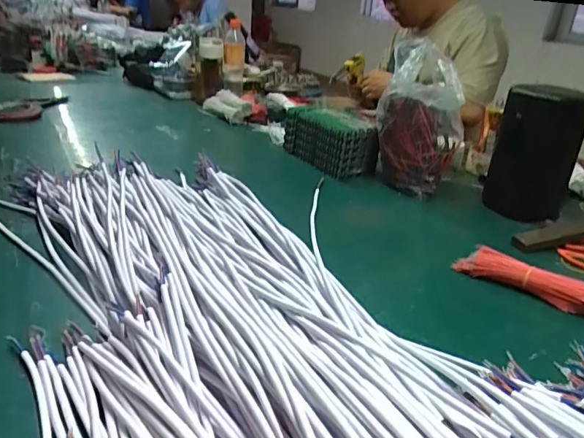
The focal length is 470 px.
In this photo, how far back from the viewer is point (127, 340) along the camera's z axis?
42.5 centimetres

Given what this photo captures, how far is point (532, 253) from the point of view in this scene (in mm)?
688

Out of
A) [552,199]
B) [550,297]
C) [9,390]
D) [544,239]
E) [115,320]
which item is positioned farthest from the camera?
[552,199]

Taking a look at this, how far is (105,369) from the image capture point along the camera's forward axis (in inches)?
15.76

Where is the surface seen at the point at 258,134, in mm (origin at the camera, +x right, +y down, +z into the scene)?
(-90, -224, 1257)

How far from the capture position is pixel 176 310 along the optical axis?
0.435 metres

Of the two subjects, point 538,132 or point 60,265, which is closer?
point 60,265

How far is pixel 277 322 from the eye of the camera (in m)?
0.419

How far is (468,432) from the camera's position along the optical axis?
28.9cm

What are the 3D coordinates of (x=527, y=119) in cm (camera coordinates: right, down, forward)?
(36.6, -15.5, 72.9)

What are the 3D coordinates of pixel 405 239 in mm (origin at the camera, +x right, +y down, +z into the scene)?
(194, 34, 805)

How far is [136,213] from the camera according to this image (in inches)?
24.06

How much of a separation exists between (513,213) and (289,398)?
631 mm

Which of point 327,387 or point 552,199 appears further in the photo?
point 552,199

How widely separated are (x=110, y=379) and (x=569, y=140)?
716mm

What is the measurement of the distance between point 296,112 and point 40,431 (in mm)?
798

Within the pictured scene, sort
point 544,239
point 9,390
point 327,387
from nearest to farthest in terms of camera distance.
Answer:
point 327,387
point 9,390
point 544,239

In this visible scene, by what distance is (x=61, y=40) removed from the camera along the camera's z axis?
2.249 meters

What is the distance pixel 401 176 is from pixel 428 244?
138mm

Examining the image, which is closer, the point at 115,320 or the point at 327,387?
the point at 327,387

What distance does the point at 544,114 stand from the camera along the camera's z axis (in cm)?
71.8

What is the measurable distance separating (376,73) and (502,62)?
1.203 feet

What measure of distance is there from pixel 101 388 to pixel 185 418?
0.088 meters
